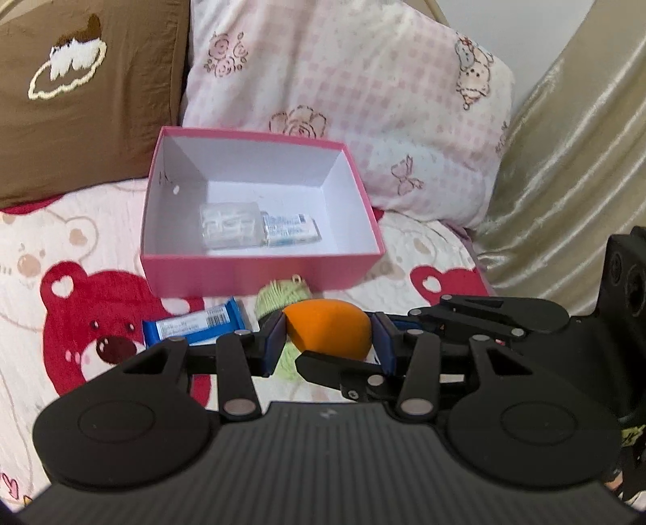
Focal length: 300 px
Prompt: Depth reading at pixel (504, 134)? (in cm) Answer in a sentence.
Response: I'd estimate 52.0 centimeters.

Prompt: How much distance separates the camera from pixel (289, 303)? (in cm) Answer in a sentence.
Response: I'd estimate 33.2 centimeters.

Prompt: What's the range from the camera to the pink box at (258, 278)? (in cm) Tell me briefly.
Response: Approximately 34.8 centimeters.

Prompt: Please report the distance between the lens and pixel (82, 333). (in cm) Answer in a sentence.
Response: I'd estimate 26.8 centimeters.

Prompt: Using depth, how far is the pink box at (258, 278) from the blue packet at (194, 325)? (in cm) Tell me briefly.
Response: Approximately 9.7 centimeters.

